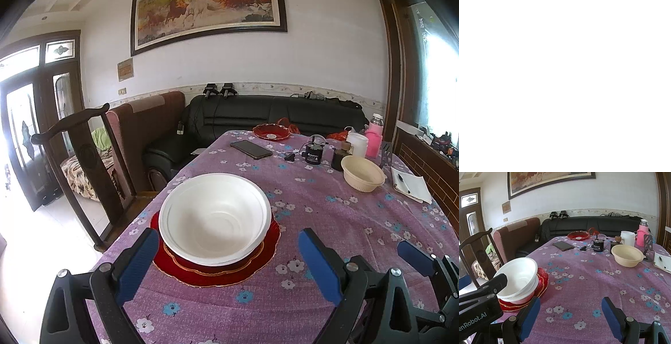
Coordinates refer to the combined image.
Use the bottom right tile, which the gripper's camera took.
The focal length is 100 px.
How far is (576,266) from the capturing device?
16.32 inches

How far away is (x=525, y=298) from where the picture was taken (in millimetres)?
226

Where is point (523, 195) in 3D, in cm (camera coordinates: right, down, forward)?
(-89.2, -137.2, 180.8)

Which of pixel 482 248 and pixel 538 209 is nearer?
pixel 482 248

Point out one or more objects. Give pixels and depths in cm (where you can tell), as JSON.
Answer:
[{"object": "small red dish", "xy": [578, 235], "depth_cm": 79.4}, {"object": "cream ribbed bowl", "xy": [627, 257]}]

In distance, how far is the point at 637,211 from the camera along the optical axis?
1.331 m

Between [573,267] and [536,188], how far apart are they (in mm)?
2020

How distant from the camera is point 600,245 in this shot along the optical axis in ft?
1.675

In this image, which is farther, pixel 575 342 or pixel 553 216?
pixel 553 216

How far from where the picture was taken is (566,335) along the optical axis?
170mm

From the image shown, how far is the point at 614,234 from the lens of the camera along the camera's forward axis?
4.622ft

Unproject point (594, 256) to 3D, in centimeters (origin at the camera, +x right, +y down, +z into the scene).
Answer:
(14.2, -1.0, 48.3)

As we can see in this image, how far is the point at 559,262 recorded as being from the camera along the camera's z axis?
457 millimetres

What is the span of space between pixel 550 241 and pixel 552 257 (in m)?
0.285

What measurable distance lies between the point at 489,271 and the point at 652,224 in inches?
94.17

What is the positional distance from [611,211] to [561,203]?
887mm

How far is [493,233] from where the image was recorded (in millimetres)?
2525

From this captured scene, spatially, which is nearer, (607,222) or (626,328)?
(626,328)
